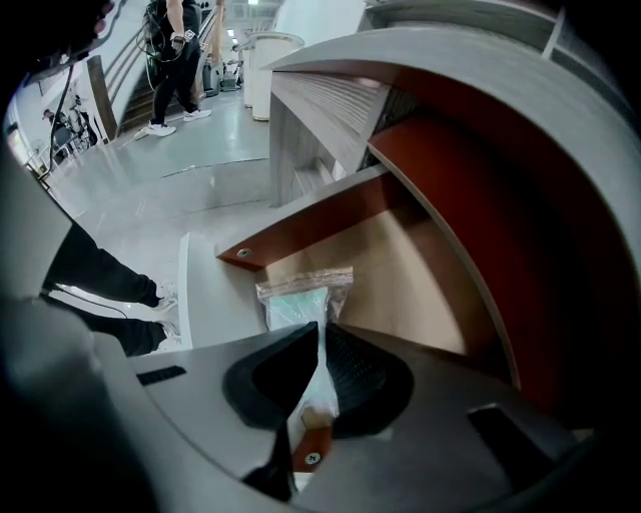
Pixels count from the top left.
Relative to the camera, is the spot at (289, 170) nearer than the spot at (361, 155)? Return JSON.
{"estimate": false}
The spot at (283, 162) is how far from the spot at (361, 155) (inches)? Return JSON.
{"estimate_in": 26.8}
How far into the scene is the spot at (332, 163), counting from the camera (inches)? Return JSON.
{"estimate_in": 26.7}
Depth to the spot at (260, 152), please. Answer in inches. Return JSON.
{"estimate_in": 27.2}
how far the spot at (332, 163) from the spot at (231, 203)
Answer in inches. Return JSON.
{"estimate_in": 24.2}
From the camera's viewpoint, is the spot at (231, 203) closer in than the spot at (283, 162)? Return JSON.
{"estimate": false}
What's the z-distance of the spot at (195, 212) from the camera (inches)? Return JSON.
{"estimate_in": 28.4}
